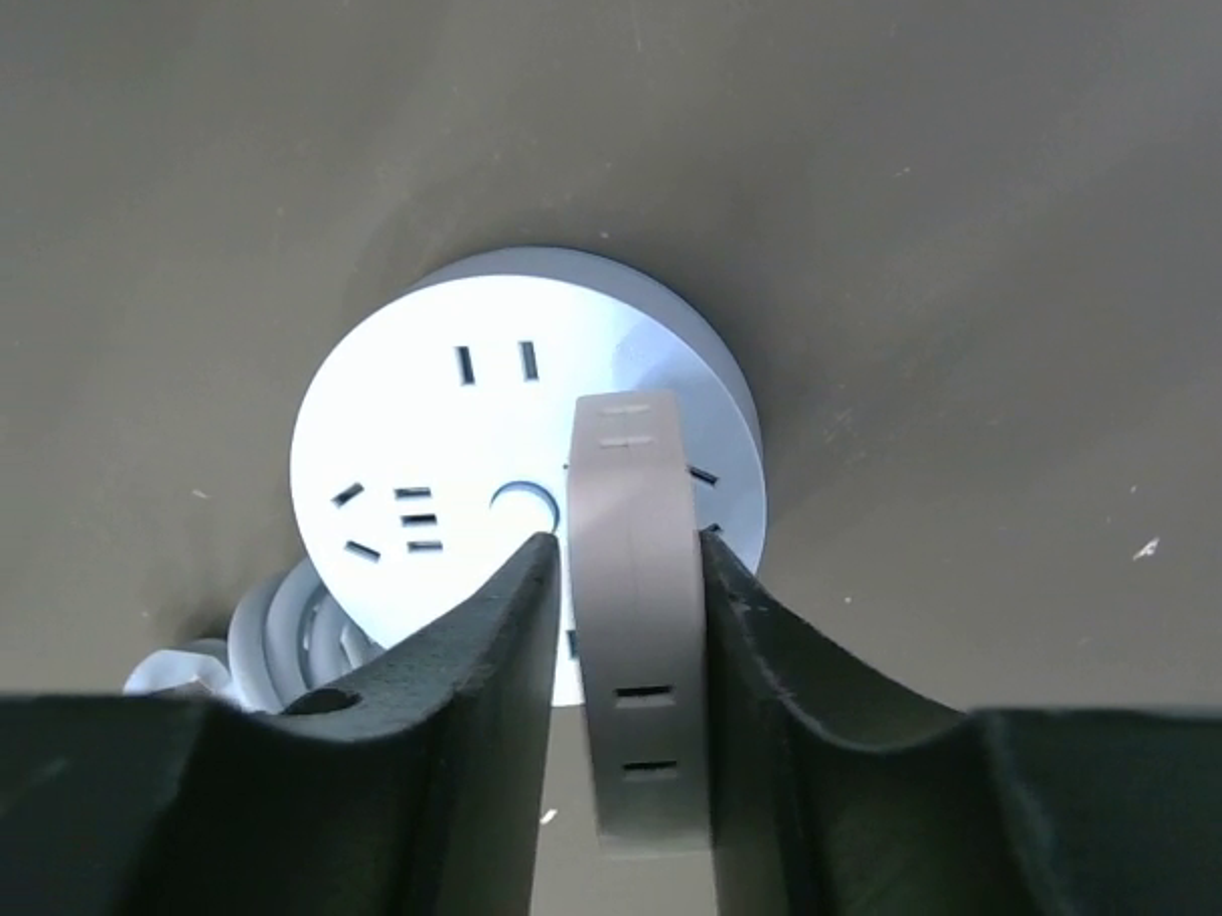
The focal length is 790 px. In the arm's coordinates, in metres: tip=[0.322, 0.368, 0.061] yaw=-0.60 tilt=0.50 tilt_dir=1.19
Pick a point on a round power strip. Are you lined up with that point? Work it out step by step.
Round power strip: pixel (431, 441)
Going straight down, the gripper lands at: (624, 546)
Offset right in the image: about -0.040 m
Offset up in the image: about 0.015 m
Image right, in the arm's axes = (cos(yaw), sin(yaw)) = (cos(-0.60), sin(-0.60)) = (0.825, -0.565)
Image up, in the arm's axes = (-sin(yaw), cos(yaw)) = (0.565, 0.825)
Move = offset right * image right + offset up * image up = -0.040 * (0.825, -0.565) + 0.015 * (0.565, 0.825) = (-0.025, 0.035) m
Target = tip + move = (0.322, 0.368) + (-0.025, 0.035) = (0.297, 0.403) m
Distance to move = sqrt((-0.025)^2 + 0.035^2) = 0.043 m
Lined up (within 0.02 m)? 0.043 >= 0.02, so no
